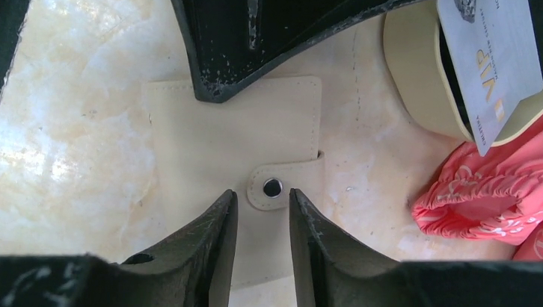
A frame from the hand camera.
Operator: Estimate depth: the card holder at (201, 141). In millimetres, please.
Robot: 145mm from the camera.
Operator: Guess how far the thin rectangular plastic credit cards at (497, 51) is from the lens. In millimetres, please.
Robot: Depth: 161mm.
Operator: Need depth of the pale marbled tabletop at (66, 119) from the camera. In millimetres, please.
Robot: Estimated at 136mm.
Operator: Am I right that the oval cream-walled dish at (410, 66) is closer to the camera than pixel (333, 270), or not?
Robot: no
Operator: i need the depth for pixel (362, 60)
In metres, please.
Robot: Around 0.180m.
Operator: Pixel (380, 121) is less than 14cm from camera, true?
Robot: no
